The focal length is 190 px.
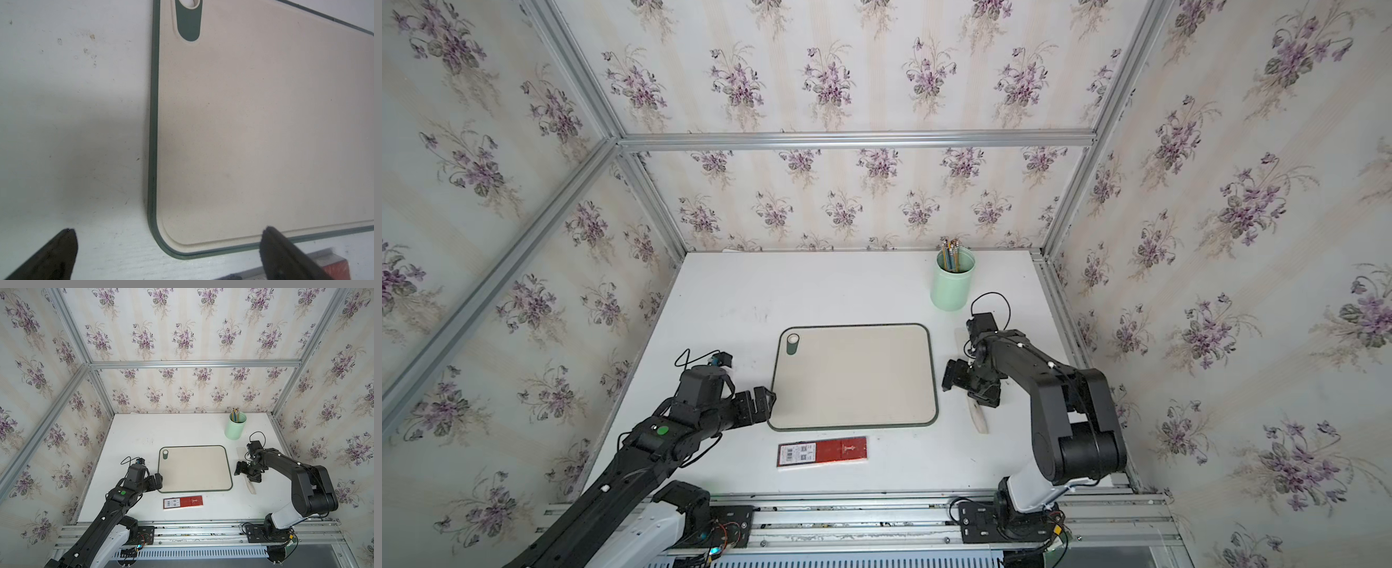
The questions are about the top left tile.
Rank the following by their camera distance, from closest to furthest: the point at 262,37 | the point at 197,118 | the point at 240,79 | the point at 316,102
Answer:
the point at 197,118 → the point at 240,79 → the point at 262,37 → the point at 316,102

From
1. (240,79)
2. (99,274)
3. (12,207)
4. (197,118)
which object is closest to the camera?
(12,207)

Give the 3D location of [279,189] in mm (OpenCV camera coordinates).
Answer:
(101, 51, 227)

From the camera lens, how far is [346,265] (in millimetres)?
242

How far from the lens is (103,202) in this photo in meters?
0.156

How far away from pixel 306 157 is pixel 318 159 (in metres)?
0.022

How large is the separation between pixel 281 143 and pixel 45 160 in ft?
0.783

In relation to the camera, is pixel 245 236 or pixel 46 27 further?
pixel 245 236

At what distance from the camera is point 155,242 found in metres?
0.170

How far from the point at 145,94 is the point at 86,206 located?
0.339 ft

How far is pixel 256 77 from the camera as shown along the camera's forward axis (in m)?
0.230

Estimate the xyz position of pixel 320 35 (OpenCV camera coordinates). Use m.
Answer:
(0.192, -0.143, 0.288)

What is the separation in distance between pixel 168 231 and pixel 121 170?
0.066m

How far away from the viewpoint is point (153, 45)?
0.604 feet

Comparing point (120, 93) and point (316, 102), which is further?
point (316, 102)

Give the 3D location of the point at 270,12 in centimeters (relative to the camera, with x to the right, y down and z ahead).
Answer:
(10.8, -15.6, 25.2)

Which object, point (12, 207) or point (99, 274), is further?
point (99, 274)

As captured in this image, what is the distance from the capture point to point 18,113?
0.447ft

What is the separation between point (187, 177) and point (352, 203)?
235mm

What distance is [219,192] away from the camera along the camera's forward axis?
0.197 meters

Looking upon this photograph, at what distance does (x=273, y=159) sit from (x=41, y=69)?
24.3 centimetres

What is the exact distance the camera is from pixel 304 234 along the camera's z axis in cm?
23.7

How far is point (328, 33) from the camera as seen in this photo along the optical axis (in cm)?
29.5
